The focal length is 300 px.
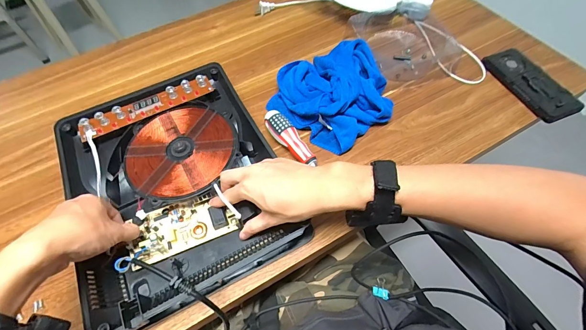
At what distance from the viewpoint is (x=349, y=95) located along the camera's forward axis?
493mm

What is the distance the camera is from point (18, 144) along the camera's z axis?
1.704ft

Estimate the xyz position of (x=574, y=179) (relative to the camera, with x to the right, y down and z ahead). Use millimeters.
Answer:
(255, 13, 275)

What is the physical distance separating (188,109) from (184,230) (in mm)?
186

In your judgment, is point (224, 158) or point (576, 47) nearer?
point (224, 158)

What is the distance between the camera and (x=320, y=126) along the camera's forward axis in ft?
1.66

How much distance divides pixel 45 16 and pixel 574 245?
7.302 ft

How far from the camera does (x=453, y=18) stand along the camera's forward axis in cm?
68.3

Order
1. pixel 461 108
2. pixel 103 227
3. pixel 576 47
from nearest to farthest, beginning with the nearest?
pixel 103 227 < pixel 461 108 < pixel 576 47

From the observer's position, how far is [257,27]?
67.6 cm

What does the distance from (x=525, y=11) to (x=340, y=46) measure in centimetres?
93.0

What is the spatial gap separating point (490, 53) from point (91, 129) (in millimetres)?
755

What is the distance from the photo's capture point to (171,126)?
45.1 cm

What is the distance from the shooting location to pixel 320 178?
1.077ft

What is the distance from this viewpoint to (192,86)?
50.2 centimetres

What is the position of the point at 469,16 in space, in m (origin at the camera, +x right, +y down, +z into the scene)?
(0.393, -0.332, 0.678)

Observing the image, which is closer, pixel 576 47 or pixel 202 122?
pixel 202 122

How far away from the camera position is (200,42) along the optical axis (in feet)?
2.14

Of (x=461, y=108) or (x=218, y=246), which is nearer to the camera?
(x=218, y=246)

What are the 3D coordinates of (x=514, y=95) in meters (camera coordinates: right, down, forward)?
(0.404, -0.126, 0.556)

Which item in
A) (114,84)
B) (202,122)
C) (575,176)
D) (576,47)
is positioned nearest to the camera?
(575,176)

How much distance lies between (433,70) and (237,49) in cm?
39.8

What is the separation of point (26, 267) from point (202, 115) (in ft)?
0.91
